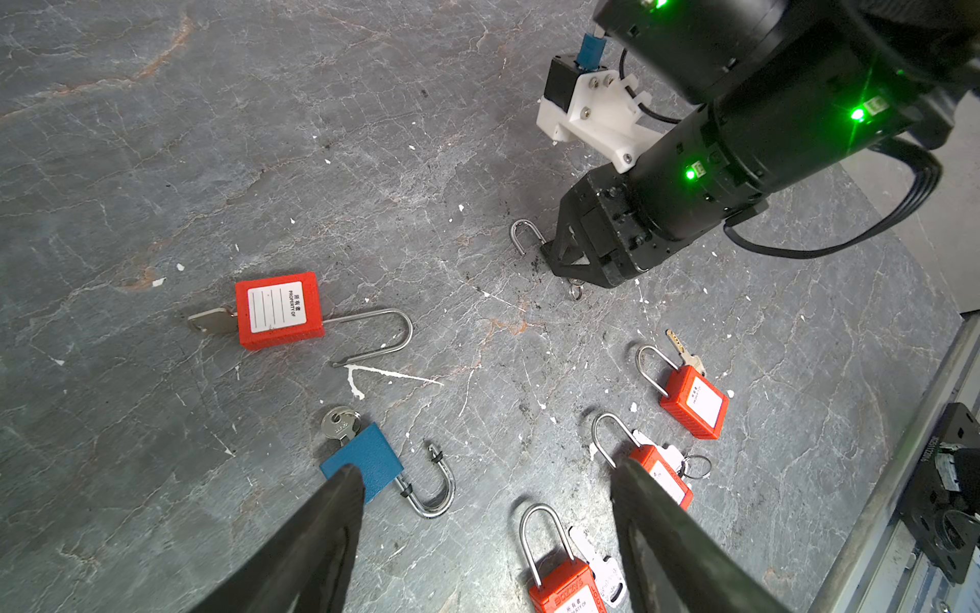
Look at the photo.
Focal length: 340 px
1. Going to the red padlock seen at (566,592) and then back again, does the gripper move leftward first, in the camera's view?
no
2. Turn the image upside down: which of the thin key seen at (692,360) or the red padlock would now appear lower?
the thin key
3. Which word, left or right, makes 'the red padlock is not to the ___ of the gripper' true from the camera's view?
left
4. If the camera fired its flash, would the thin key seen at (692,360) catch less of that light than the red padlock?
yes
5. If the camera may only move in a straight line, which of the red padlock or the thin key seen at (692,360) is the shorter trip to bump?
the red padlock
